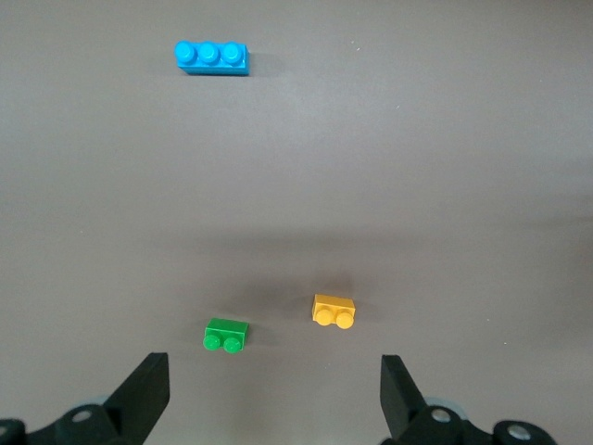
(1) Moving leftward in the image from the blue three-stud brick at (202,57), is the gripper heading toward or away from the small orange-yellow two-stud plastic block at (330,310)?
Solution: Away from
(2) Which direction, left or right as seen in the image, should the blue three-stud brick at (202,57) be nudged to get it farther from the small orange-yellow two-stud plastic block at (330,310)?
Solution: Left
